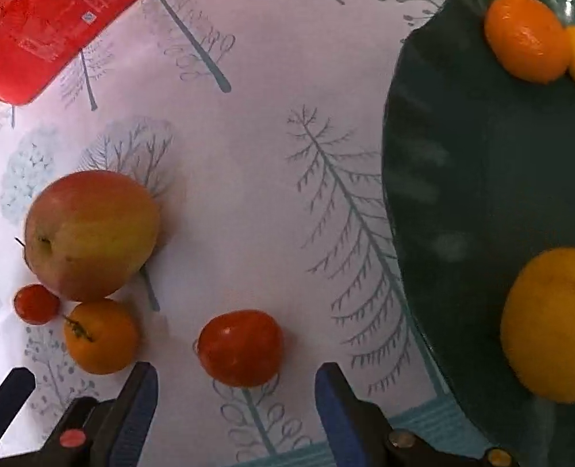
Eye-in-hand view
What's the distance from my viewpoint to the point at column 516, row 132 (m)? Roughly is fine. -> Roughly 0.14 m.
What's the distance from my viewpoint to the point at column 46, row 46 (m)? Roughly is fine. -> Roughly 0.21 m.
What's the distance from my viewpoint to the point at column 10, row 218 (m)? Roughly is fine. -> Roughly 0.22 m.
What's the distance from my viewpoint to the point at column 286, row 73 (m)? Roughly is fine. -> Roughly 0.18 m.
What's the distance from my viewpoint to the point at column 226, row 328 (m)? Roughly is fine. -> Roughly 0.13 m.
What's the distance from my viewpoint to the point at column 42, row 17 (m)? Roughly is fine. -> Roughly 0.18 m.
